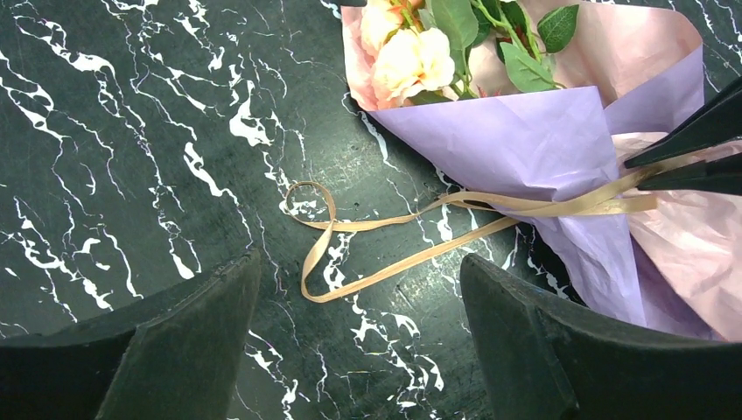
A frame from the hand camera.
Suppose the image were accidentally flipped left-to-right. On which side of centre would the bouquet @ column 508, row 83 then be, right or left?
Left.
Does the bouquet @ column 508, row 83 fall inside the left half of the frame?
No.
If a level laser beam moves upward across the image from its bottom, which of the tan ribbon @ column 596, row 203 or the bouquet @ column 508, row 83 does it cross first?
The tan ribbon.
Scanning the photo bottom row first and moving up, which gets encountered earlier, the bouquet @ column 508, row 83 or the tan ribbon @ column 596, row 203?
The tan ribbon.
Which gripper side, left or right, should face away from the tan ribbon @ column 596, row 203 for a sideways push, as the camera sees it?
Left.
